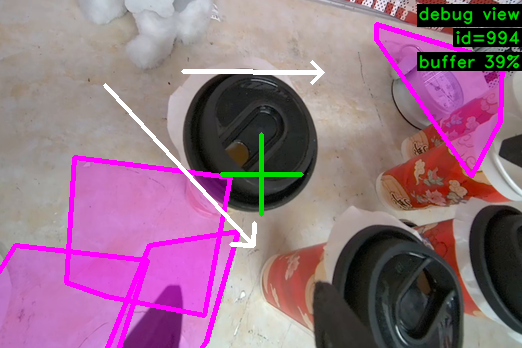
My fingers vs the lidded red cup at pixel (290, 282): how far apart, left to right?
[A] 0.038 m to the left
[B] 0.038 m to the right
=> B
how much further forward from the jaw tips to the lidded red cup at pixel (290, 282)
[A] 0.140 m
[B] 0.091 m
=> B
